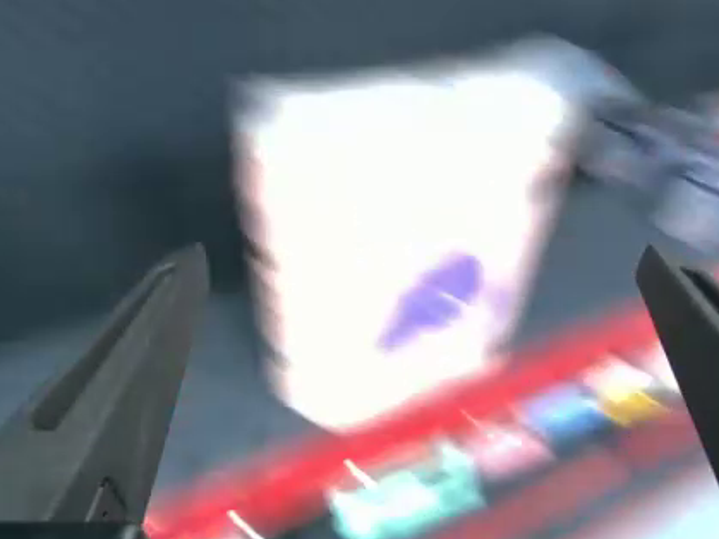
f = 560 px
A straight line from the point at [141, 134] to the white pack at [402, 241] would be 30.3cm long.
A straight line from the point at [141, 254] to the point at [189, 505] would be 21.1cm long.
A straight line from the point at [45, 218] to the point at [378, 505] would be 47.4cm long.
